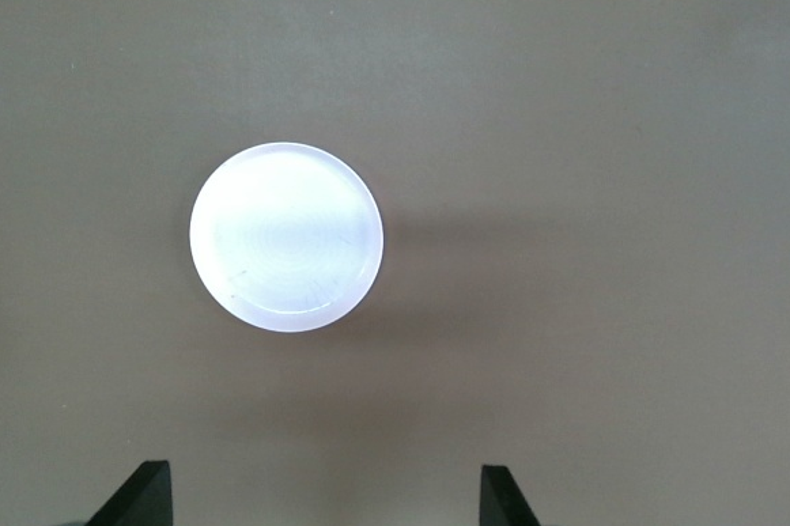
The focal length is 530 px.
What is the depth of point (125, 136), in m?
0.493
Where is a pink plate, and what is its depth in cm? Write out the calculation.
Position in the image: (284, 237)
Edges: (189, 237), (384, 237)
Apparent size = 384 - 189 = 195 px
True size ≈ 18.7 cm
Distance = focal length * true size / apparent size = 530 * 18.7 / 195 = 50.8 cm
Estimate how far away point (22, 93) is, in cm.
48.1
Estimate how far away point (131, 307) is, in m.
0.539
